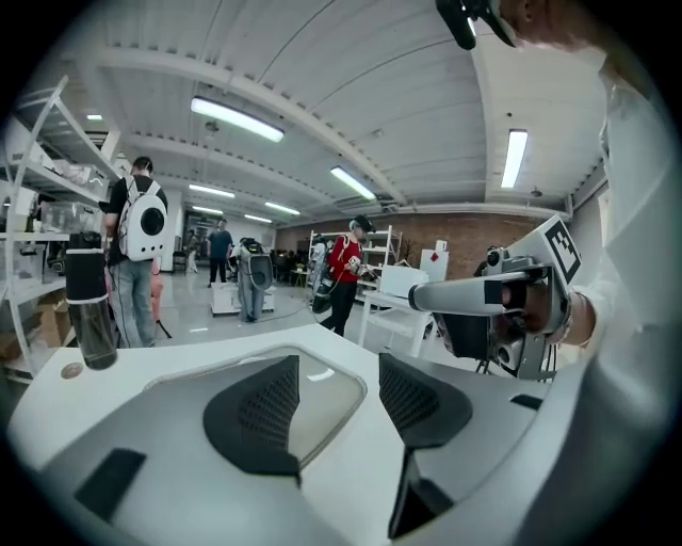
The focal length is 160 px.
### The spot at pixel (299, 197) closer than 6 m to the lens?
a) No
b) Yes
b)

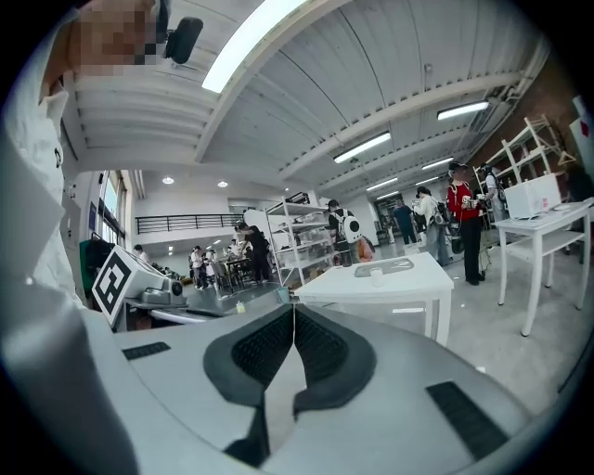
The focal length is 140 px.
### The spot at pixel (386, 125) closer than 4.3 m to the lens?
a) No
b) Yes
b)

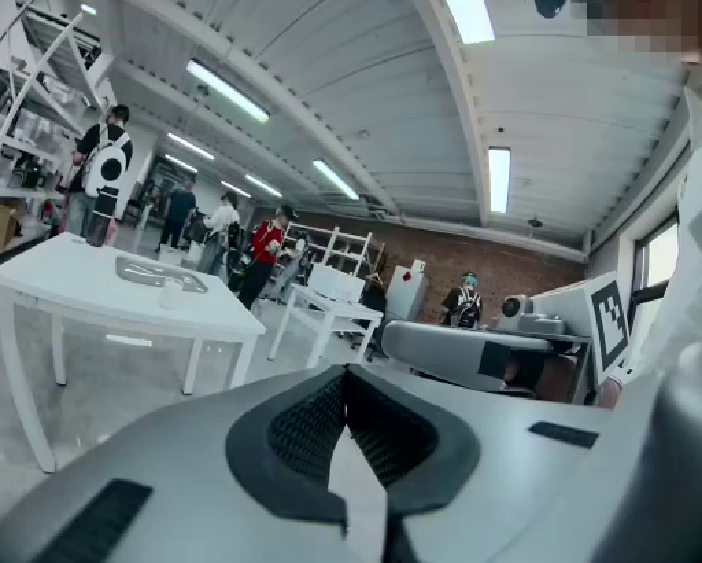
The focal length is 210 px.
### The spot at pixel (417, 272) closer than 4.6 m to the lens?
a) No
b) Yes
b)

